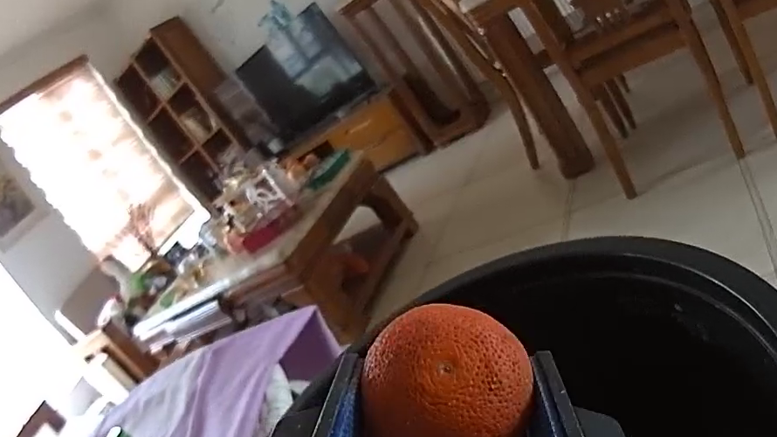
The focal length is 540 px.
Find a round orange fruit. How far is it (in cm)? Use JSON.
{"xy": [448, 378], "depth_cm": 10.3}
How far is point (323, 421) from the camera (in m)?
0.094
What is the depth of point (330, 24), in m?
3.565
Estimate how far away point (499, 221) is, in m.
2.262
